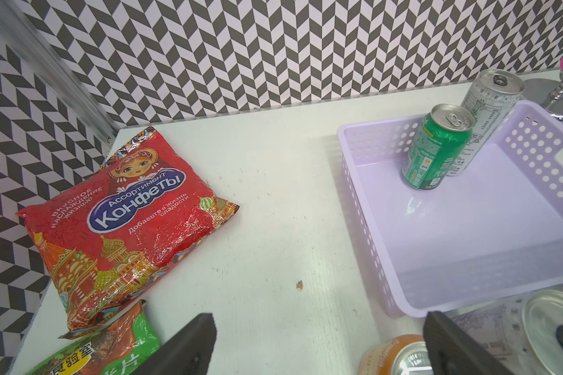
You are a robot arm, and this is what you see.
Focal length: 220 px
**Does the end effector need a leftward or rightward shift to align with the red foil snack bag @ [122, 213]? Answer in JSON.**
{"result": "left"}

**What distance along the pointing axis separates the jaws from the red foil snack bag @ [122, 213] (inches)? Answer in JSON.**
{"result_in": 8.0}

